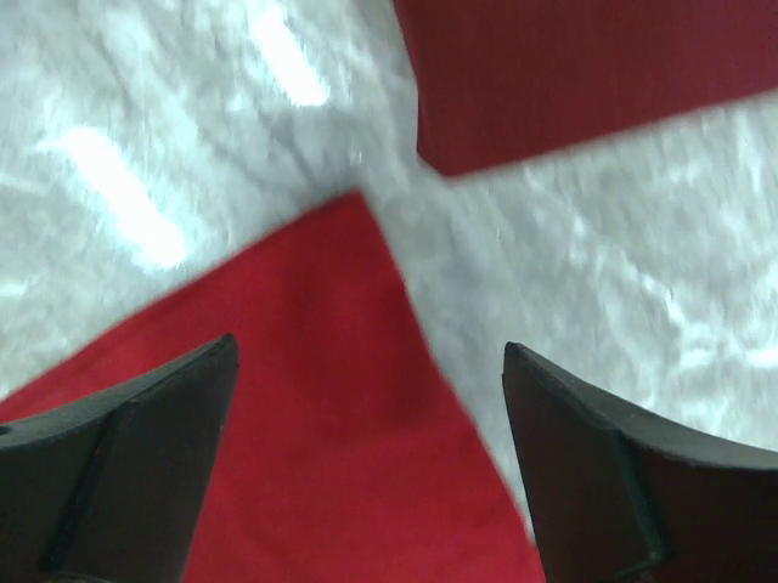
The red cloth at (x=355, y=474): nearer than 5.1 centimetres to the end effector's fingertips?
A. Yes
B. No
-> B.
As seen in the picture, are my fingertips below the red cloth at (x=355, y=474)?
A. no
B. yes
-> A.
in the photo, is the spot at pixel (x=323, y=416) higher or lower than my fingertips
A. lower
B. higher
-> A.
